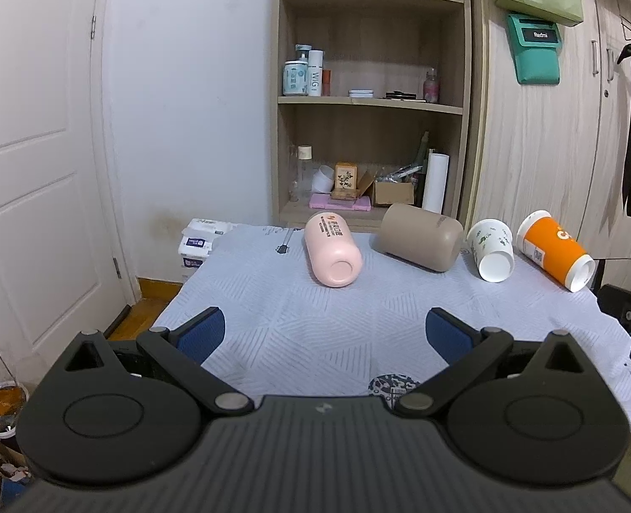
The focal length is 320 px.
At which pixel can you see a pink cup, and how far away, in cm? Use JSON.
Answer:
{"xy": [333, 249], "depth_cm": 35.9}

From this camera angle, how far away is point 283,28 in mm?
647

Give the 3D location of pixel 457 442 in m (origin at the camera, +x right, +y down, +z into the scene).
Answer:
(0.026, 0.035, 0.047)

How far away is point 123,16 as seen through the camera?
2.738 feet

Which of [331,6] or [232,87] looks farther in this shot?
[232,87]

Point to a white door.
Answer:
(36, 166)

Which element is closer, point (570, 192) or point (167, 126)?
point (570, 192)

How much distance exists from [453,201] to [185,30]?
44.11 inches

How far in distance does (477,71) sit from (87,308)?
5.183ft

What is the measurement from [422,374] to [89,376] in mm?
255

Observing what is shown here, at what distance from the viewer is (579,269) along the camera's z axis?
0.330 m

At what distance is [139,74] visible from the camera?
0.967 m

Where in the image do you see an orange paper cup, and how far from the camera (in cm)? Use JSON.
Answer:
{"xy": [556, 251], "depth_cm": 37.0}

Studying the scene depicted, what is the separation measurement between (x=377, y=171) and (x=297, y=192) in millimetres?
280

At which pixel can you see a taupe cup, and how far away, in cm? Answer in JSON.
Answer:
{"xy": [421, 237], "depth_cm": 39.6}

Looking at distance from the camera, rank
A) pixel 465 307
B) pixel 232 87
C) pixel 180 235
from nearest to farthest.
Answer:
pixel 465 307, pixel 232 87, pixel 180 235

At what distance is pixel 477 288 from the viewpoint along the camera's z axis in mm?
374

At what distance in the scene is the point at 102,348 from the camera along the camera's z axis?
0.074 m

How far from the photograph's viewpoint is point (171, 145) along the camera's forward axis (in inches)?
43.49

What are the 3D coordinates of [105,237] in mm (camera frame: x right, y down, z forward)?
(-926, -72, 1168)

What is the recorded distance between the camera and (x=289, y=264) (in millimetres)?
423
